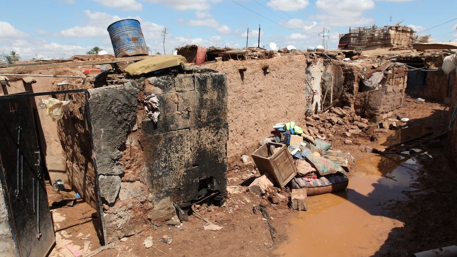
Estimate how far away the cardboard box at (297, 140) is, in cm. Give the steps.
Opposite edges: (290, 140), (303, 140)
Real size ≈ 34.4 cm
Apparent size = 303 − 290 = 13 px
Focal length ≈ 290 px
Distance from the camera = focal length × real size / apparent size = 290 × 34.4 / 13 = 767.4 cm
